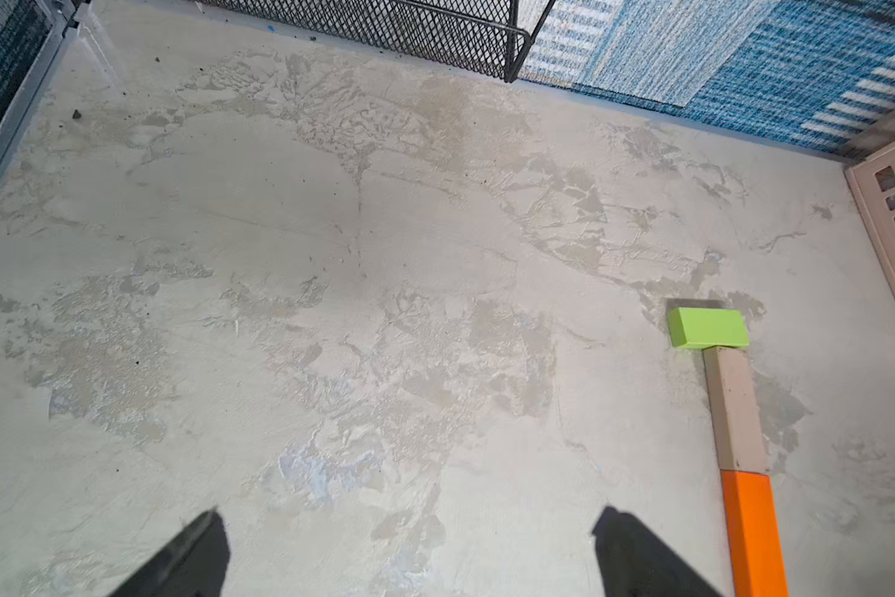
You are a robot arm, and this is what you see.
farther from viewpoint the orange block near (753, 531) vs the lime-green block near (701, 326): The lime-green block.
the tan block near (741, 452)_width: 36 mm.
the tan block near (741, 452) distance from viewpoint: 309 mm.
